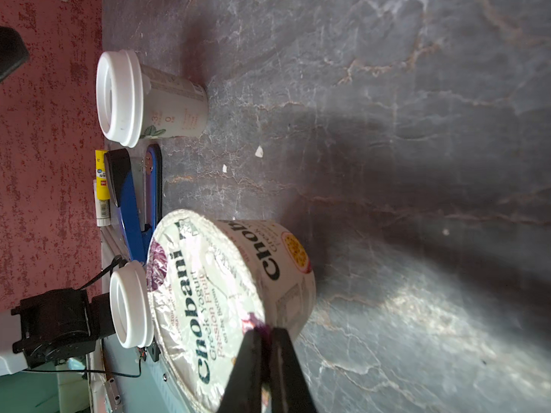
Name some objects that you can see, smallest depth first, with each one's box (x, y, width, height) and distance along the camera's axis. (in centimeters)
- white paper cup: [96, 50, 112, 98], 18.8 cm
- blue stapler: [105, 144, 57, 120], 33.8 cm
- yellow glue stick: [96, 150, 14, 50], 53.5 cm
- yellow glue stick: [93, 180, 18, 47], 55.2 cm

